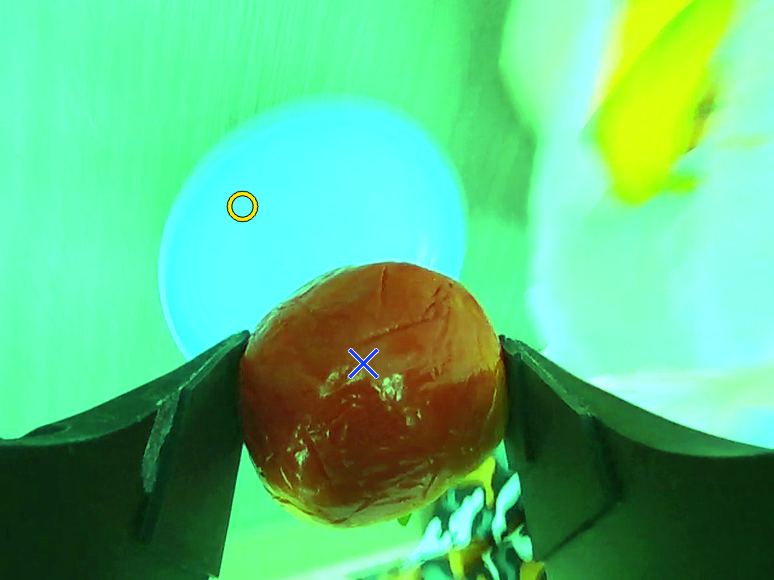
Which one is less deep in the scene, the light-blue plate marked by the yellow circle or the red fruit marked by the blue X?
the red fruit

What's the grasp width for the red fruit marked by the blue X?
around 6.7 cm

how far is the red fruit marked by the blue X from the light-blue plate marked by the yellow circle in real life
around 21.0 cm

